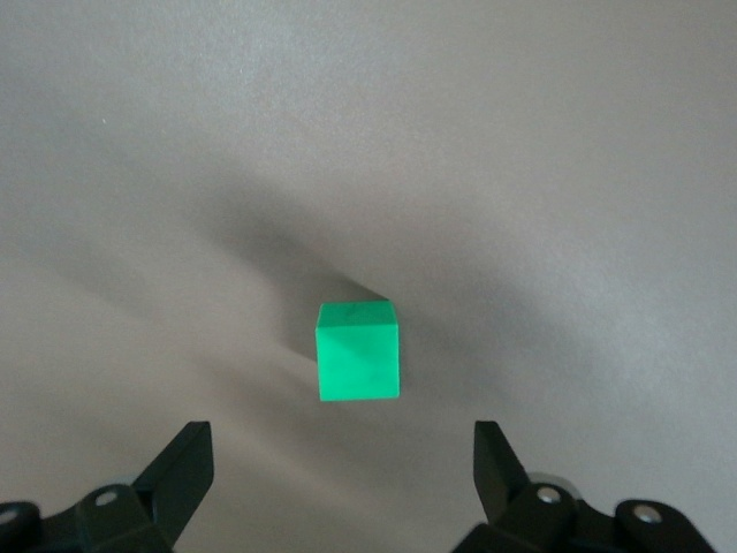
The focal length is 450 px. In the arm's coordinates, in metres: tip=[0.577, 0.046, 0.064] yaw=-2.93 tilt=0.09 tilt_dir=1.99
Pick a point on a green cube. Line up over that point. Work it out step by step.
Green cube: at (357, 350)
Spot straight below the gripper: (349, 385)
Gap right in the picture ~ 0.006 m
Gap up in the picture ~ 0.031 m
Picture right, in the arm's axes = (cos(yaw), sin(yaw)) = (cos(-2.93), sin(-2.93)) = (-0.978, -0.210)
Picture up, in the arm's axes = (-sin(yaw), cos(yaw)) = (0.210, -0.978)
Move = gap right * picture right + gap up * picture up = 0.006 * (-0.978, -0.210) + 0.031 * (0.210, -0.978) = (0.001, -0.032) m
Target = tip + move = (0.577, 0.046) + (0.001, -0.032) = (0.578, 0.014) m
Length of the move = sqrt(0.001**2 + (-0.032)**2) = 0.032 m
Lined up before the move (within 0.02 m)? 0.032 >= 0.02, so no
